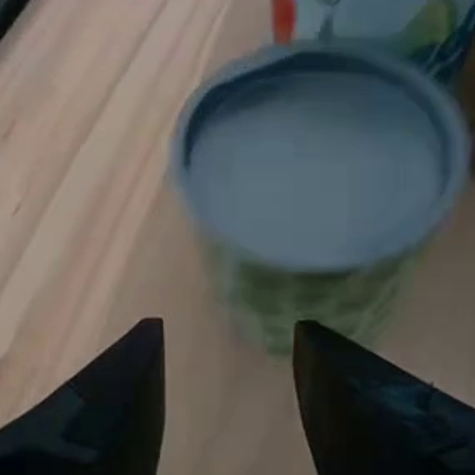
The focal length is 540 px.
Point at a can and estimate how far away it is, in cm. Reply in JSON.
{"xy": [322, 142], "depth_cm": 12.5}
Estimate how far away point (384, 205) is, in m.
0.115
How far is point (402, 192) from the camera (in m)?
0.116
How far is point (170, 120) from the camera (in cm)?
40.3
